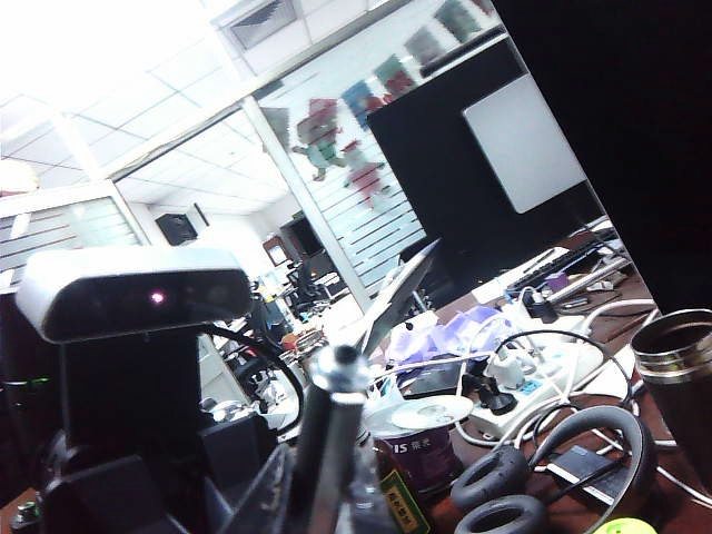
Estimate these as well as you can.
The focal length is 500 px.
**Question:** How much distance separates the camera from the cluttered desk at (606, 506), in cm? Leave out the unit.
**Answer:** 48

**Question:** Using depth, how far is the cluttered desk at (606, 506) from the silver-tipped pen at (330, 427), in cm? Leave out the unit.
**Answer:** 51

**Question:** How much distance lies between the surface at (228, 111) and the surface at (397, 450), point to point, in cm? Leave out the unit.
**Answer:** 279

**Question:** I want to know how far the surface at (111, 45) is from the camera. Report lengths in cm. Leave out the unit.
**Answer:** 291

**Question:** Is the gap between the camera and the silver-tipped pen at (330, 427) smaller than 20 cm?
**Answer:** yes

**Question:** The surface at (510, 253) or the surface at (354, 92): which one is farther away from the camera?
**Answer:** surface at (354, 92)

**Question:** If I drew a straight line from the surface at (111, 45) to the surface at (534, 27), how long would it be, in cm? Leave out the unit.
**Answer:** 309

